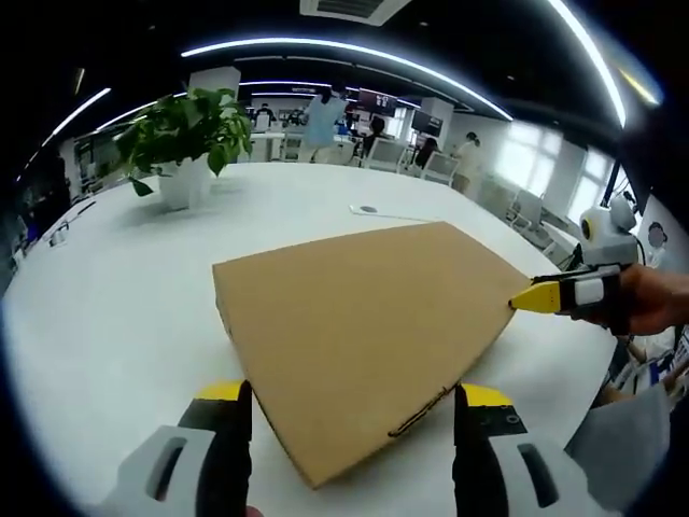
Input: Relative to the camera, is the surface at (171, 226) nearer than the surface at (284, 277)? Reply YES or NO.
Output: NO
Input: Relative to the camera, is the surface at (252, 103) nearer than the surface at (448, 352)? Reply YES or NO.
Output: NO
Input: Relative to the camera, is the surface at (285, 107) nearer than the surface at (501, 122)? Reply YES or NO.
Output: NO
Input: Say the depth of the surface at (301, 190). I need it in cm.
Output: 58.8 cm
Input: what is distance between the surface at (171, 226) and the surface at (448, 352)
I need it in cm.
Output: 51.4 cm
